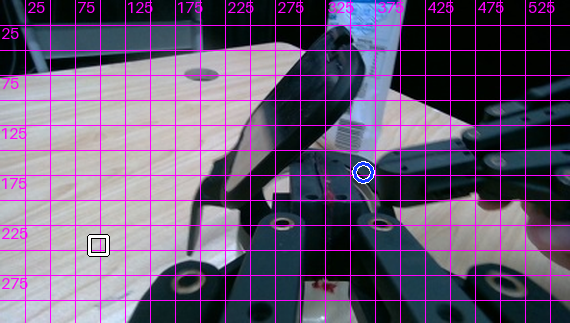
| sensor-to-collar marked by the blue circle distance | 6.4 in |
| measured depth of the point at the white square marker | 7.7 in |
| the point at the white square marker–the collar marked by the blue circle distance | 7.0 in |
